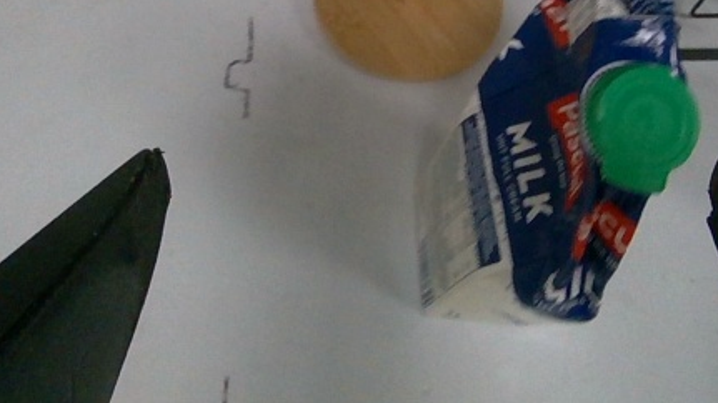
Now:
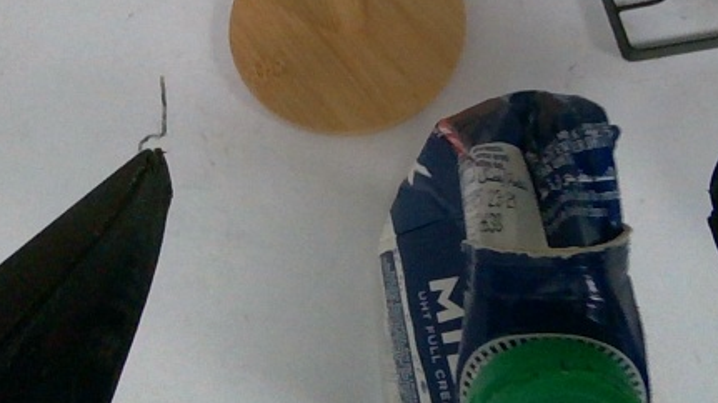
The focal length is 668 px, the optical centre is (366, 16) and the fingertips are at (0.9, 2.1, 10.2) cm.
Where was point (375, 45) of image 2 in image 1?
[431, 17]
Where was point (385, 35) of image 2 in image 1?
[439, 11]
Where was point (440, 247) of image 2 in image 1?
[520, 104]
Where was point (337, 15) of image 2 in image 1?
out of view
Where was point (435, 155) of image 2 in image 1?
[530, 31]
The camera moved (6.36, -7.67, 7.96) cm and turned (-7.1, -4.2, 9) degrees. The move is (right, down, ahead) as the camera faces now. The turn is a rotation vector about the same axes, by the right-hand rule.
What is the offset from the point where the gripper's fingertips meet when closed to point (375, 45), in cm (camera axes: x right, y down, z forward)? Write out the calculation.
Same point in image 1: (431, 17)
Lens distortion: small
With the camera's turn undone = (431, 17) rotated by (7.1, 4.2, -9) degrees = (474, -81)
Shift in y = -81 - 45 = -126 px
Pixels from centre = -81 - 16 = -97 px
Depth = (focal length × move down - pixels from centre × move ahead) / shift = (668 × (-7.67) - (-97) × 7.96) / (-126) = (-5123.56 - (-772.12)) / (-126) = -4351.44 / (-126) = 34.5 cm
Right of the camera = (x - centre x) × depth / focal length = (375 - 366) × 34.5 / 668 = 0.5 cm
Down from the camera = (y - centre y) × depth / focal length = (45 - 16) × 34.5 / 668 = 1.5 cm
From the fingertips = (right, down, depth) - fingertips = (0.5, 1.5, 34.5) - (0.9, 2.1, 10.2) = (-0.4, -0.6, 24.3) cm
Between the fingers? no
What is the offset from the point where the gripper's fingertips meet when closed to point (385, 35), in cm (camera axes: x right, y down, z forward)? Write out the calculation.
Same point in image 1: (439, 11)
Lens distortion: small
With the camera's turn undone = (439, 11) rotated by (7.1, 4.2, -9) degrees = (482, -88)
Shift in y = -88 - 35 = -123 px
Pixels from centre = -88 - 16 = -104 px
Depth = (focal length × move down - pixels from centre × move ahead) / shift = (668 × (-7.67) - (-104) × 7.96) / (-123) = (-5123.56 - (-827.84)) / (-123) = -4295.72 / (-123) = 34.9 cm
Right of the camera = (x - centre x) × depth / focal length = (385 - 366) × 34.9 / 668 = 1.0 cm
Down from the camera = (y - centre y) × depth / focal length = (35 - 16) × 34.9 / 668 = 1.0 cm
From the fingertips = (right, down, depth) - fingertips = (1.0, 1.0, 34.9) - (0.9, 2.1, 10.2) = (0.1, -1.1, 24.7) cm
Between the fingers? no
